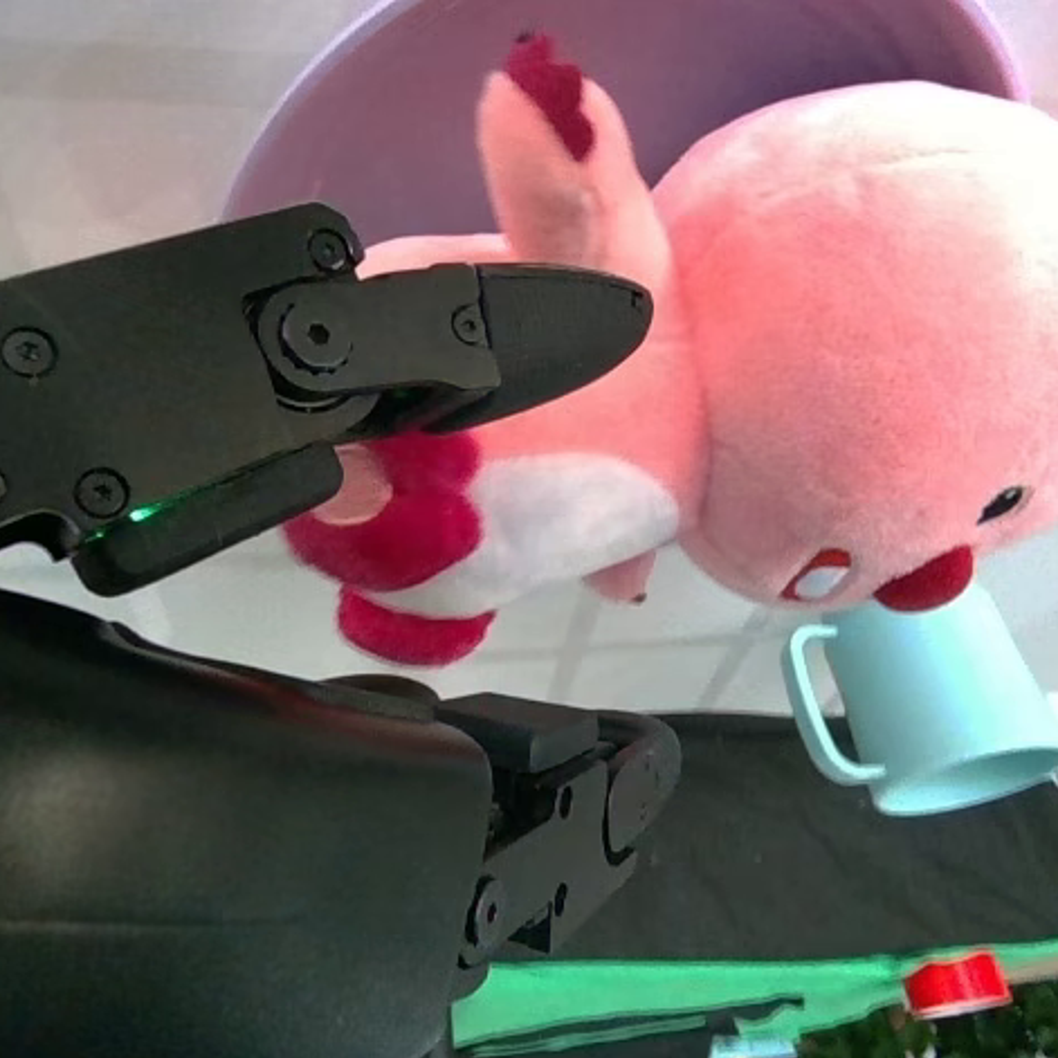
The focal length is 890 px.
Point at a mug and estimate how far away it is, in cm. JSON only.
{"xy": [955, 728], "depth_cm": 32.5}
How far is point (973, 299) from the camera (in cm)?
13.7
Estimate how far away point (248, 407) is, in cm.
7.9
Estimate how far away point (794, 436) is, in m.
0.148
